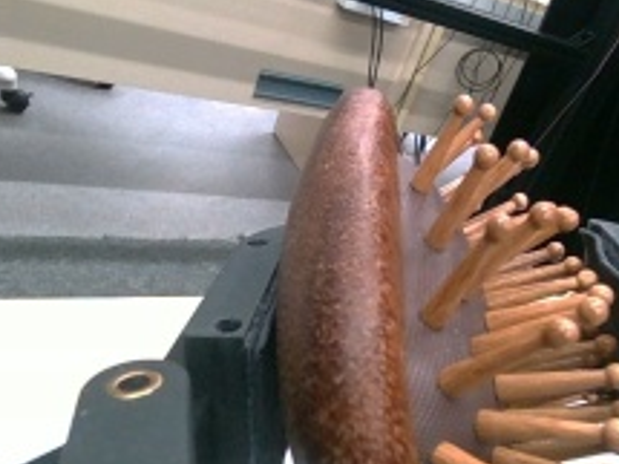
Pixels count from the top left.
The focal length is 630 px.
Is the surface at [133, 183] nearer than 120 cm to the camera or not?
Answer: No.
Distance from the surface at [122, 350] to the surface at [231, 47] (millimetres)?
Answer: 1092 mm or so.
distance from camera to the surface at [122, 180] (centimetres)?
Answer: Around 160.8 cm.
